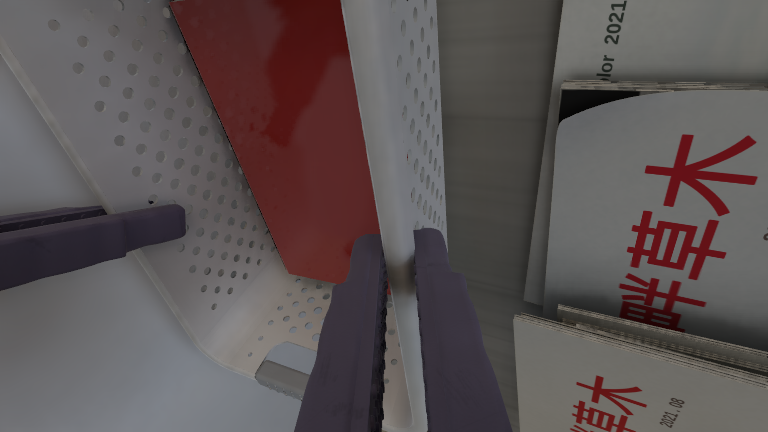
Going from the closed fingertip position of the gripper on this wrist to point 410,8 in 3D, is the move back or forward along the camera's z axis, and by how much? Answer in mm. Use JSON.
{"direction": "back", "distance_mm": 27}

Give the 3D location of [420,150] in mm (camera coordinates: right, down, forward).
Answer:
(15, -26, 171)

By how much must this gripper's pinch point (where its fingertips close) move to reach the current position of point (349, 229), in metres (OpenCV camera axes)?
(-0.026, -0.006, 0.079)

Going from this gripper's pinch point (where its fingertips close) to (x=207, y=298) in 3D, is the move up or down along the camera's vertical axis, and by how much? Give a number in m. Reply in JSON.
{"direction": "down", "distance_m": 0.038}

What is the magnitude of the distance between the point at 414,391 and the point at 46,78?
20.2cm

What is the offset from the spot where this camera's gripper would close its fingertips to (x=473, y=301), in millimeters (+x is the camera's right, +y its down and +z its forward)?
(63, 53, 165)

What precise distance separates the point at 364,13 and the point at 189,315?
0.226 m

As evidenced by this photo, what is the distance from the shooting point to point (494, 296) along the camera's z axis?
318 millimetres

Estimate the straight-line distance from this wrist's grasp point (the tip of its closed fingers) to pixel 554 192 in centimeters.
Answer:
9.3

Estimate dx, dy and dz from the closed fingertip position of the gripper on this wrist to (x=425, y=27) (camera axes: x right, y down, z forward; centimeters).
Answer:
(0.9, -8.4, -0.8)

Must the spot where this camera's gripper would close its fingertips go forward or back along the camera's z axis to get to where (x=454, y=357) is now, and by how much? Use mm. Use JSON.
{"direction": "back", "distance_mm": 75}

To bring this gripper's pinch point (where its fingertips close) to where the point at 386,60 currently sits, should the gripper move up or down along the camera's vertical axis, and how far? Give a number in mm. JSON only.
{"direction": "up", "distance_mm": 51}

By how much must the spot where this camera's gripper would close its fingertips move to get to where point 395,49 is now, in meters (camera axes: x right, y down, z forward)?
(-0.003, -0.064, -0.037)

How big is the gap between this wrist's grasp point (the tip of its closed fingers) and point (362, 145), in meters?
0.062

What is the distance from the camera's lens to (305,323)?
0.946ft

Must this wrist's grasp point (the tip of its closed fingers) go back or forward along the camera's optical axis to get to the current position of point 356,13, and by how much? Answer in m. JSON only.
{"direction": "back", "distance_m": 0.072}

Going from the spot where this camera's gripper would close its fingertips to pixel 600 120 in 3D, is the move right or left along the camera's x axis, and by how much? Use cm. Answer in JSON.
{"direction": "right", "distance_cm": 8.3}

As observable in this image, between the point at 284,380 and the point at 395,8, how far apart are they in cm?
21.8

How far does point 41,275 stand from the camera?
6.45 inches

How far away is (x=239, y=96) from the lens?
0.217 metres
